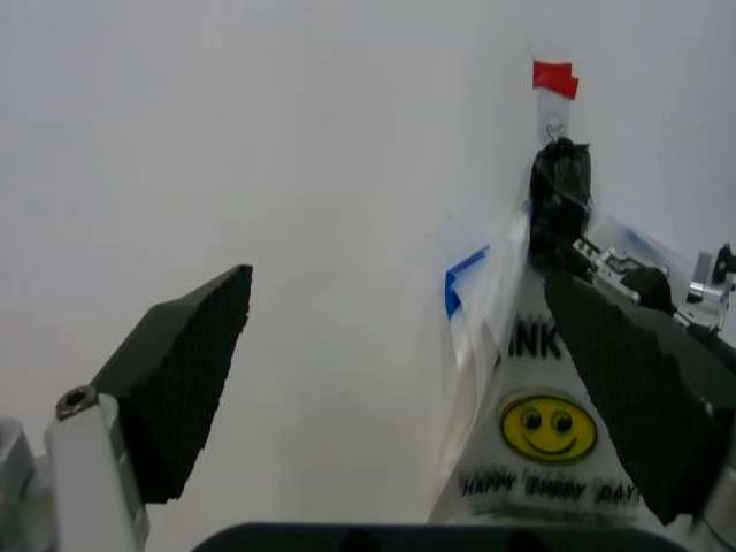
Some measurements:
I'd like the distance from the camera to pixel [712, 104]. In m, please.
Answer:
0.483m
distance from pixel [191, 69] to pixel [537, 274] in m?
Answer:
0.452m
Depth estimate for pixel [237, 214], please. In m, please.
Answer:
0.441m
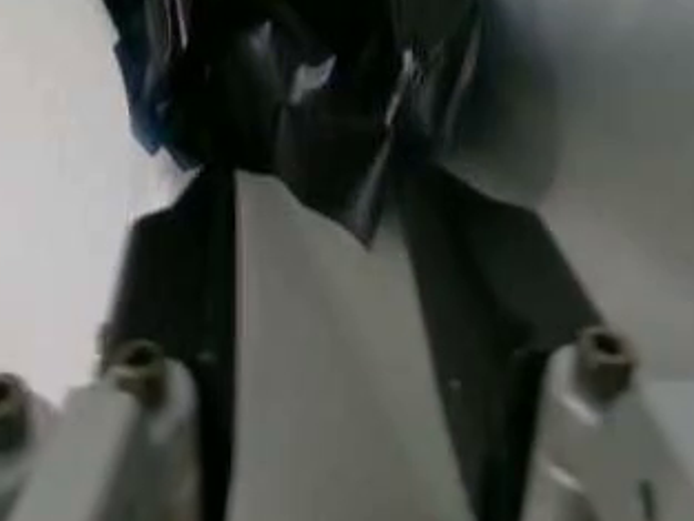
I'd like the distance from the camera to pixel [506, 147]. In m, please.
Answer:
0.126m
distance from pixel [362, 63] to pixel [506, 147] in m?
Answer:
0.027m
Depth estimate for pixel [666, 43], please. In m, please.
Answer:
0.104m
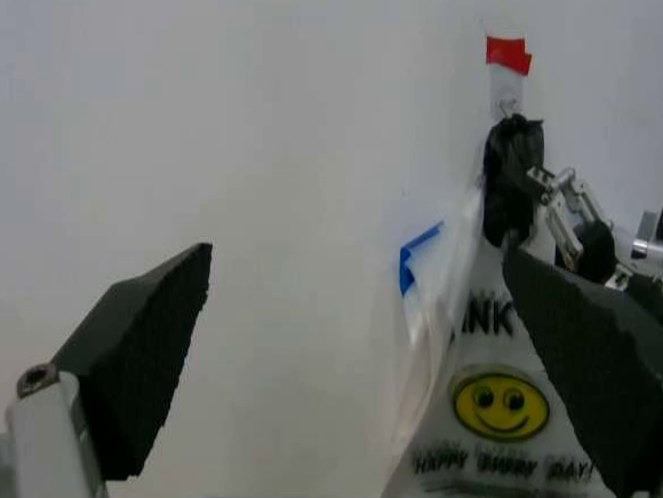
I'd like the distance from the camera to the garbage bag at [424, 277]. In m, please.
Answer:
0.391m
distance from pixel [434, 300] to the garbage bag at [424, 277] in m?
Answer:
0.023m
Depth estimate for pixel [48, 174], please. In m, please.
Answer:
0.412m
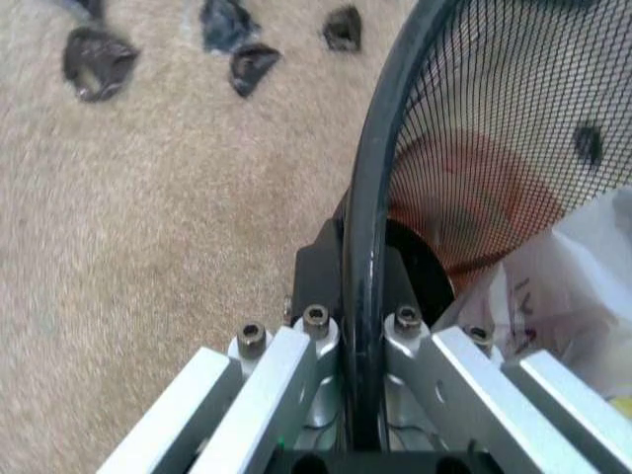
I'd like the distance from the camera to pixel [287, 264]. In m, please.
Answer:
0.402m
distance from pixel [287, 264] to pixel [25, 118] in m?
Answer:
0.302m
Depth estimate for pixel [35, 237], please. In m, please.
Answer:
0.325m
